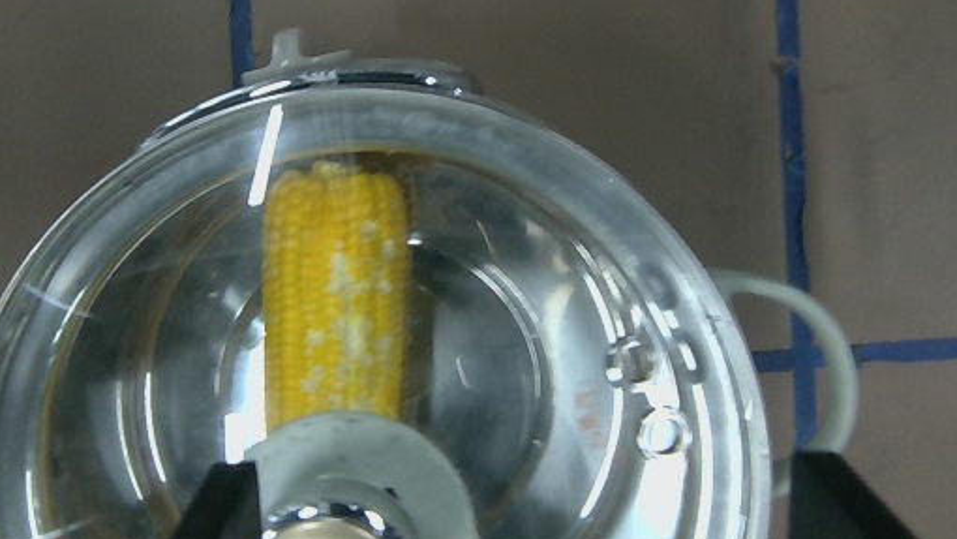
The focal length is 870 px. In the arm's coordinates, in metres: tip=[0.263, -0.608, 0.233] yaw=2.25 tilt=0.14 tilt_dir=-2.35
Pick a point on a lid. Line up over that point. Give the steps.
Lid: pixel (398, 252)
Going straight down, the gripper lands at: (493, 316)
Gap right in the image: about -0.034 m
Gap up in the image: about 0.030 m
Image right, in the arm's axes = (cos(yaw), sin(yaw)) = (cos(2.25), sin(2.25)) = (-0.628, 0.778)
Image up, in the arm's axes = (-sin(yaw), cos(yaw)) = (-0.778, -0.628)
Move = gap right * image right + gap up * image up = -0.034 * (-0.628, 0.778) + 0.030 * (-0.778, -0.628) = (-0.002, -0.045) m
Target = tip + move = (0.263, -0.608) + (-0.002, -0.045) = (0.261, -0.653) m
Distance to move = sqrt((-0.002)^2 + (-0.045)^2) = 0.045 m
Lined up before moving (within 0.02 m)? 0.045 >= 0.02, so no
